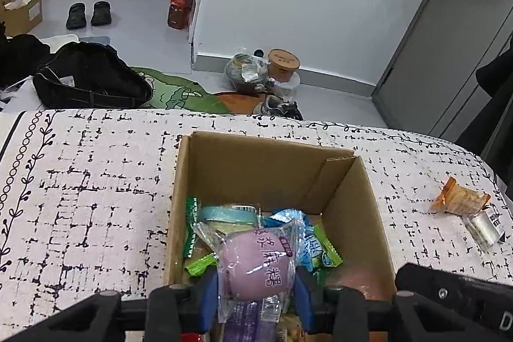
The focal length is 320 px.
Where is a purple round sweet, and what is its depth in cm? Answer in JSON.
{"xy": [254, 258], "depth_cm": 14.3}
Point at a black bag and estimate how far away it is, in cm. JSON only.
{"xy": [85, 75], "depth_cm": 80.2}
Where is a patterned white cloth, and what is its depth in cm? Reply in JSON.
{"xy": [64, 217], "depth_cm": 27.1}
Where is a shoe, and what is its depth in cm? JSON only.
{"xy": [76, 21], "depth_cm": 128.4}
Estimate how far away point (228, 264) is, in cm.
14.4
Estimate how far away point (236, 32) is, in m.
1.23
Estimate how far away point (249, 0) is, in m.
1.11
